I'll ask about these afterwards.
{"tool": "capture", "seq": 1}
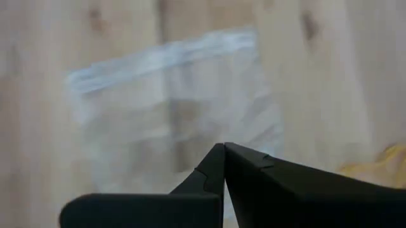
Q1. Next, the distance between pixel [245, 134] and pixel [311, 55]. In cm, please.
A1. 9.4 centimetres

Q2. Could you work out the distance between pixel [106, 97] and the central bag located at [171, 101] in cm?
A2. 5.3 centimetres

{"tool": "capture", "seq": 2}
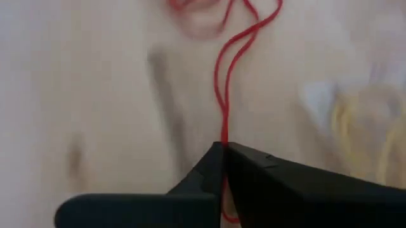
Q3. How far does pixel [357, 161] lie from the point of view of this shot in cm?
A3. 10.9 centimetres

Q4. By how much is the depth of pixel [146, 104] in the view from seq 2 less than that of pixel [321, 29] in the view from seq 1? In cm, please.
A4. 7.1 centimetres

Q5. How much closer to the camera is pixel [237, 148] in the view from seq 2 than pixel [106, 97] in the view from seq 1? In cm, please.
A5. 7.8 centimetres

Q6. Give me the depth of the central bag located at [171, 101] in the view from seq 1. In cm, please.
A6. 17.2 centimetres

